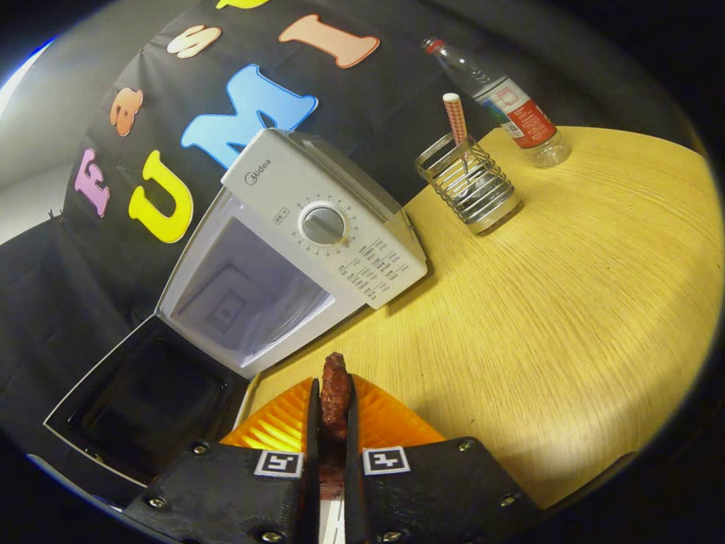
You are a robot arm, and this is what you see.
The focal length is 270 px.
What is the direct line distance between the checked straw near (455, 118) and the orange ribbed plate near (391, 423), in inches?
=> approx. 8.6 inches
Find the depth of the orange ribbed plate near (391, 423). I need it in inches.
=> approx. 3.6 inches
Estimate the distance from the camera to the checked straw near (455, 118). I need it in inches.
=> approx. 6.4 inches
